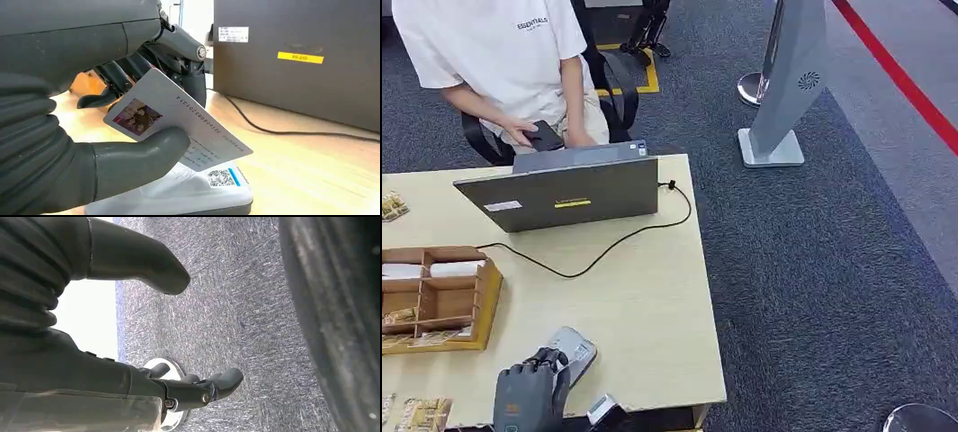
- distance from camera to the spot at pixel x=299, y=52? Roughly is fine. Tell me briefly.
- Its depth is about 31 cm.
